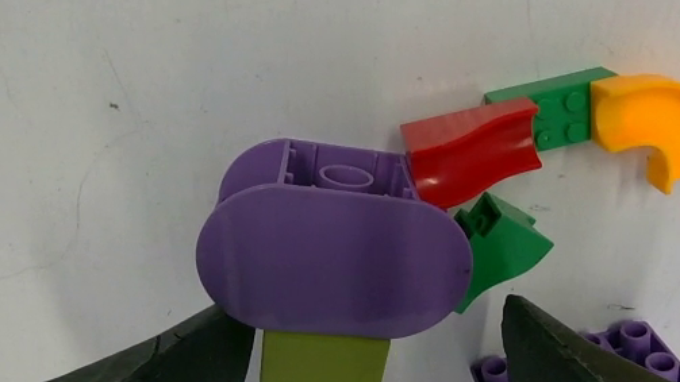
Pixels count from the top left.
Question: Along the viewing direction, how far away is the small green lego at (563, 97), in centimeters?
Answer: 12.7 centimeters

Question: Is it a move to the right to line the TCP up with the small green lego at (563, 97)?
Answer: yes

